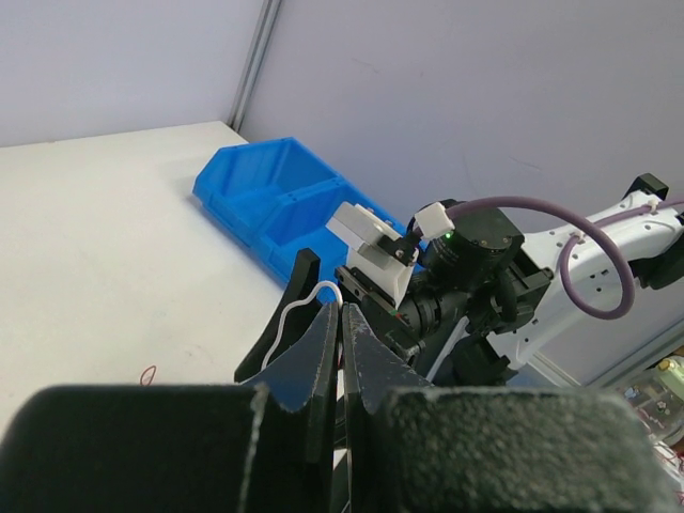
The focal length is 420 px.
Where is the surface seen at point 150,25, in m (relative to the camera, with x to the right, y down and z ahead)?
(-0.336, -0.411, 0.717)

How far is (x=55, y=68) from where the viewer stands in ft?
2.105

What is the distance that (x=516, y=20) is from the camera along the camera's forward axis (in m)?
0.704

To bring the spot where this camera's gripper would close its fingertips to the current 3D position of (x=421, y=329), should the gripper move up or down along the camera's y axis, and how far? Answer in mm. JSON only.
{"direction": "down", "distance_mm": 36}

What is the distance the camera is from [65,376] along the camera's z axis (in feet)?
1.500

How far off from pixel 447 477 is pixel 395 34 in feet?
2.975

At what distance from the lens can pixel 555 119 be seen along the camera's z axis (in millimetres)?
728

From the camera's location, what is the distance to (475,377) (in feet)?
1.913

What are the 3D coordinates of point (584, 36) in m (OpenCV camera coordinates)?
(0.386, -0.364, 0.668)

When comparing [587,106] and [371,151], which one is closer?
[587,106]

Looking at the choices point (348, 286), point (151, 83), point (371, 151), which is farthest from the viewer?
point (371, 151)

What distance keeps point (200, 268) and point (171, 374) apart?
0.629 ft

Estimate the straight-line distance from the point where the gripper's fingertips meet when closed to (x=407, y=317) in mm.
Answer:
180

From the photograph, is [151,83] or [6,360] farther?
[151,83]

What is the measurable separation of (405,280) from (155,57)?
28.64 inches

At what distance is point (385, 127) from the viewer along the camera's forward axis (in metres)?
0.884

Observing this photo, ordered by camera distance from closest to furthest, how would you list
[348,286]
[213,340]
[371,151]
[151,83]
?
[348,286] < [213,340] < [151,83] < [371,151]

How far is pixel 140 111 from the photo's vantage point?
823 millimetres

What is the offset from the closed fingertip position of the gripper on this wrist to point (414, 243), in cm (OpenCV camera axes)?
(4.9, -3.1, 13.9)

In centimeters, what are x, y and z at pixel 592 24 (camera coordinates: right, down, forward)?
(39.3, -37.8, 65.7)

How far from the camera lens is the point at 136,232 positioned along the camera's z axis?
0.649 meters

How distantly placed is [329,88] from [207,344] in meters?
0.622

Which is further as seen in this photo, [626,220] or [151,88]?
[151,88]

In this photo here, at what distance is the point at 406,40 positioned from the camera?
80.0 centimetres

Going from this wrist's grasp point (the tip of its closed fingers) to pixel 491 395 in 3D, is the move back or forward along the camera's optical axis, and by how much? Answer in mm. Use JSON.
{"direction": "back", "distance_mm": 116}

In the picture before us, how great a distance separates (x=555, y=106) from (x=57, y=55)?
80.9cm

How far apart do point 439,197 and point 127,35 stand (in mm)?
642
